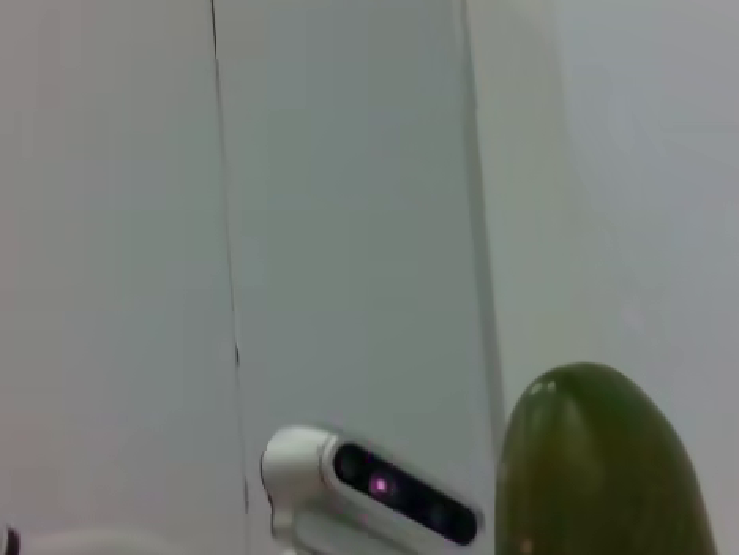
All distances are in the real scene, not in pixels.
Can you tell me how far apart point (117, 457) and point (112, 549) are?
36.86 inches

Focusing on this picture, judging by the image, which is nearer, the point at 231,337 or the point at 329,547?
the point at 329,547

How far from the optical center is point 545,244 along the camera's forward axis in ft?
3.80

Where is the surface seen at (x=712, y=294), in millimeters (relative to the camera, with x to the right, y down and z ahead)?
(278, 14, 774)

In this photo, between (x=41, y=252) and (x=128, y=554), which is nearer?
(x=128, y=554)

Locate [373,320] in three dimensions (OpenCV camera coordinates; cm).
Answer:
(0.6, 6.1, 136.3)

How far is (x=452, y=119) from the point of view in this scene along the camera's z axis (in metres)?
1.40

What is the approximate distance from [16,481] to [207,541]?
0.886 ft

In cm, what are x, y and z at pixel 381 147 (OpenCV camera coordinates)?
(1.7, -18.9, 139.3)

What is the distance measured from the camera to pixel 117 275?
4.428 feet

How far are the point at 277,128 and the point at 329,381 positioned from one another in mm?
373

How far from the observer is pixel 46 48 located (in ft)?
4.55

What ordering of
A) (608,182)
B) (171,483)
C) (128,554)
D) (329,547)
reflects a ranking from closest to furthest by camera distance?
(329,547) → (128,554) → (608,182) → (171,483)

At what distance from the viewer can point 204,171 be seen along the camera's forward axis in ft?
4.51

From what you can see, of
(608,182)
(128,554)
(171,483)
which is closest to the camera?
(128,554)

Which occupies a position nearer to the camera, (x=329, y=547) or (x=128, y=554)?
(x=329, y=547)

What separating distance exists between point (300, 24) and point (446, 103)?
0.24 metres

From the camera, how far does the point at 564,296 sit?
1106mm

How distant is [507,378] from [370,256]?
261 mm

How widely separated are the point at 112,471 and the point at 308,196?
0.47 m

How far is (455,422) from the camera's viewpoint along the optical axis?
4.430ft

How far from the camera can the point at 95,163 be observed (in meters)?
1.37

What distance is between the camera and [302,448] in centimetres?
35.3
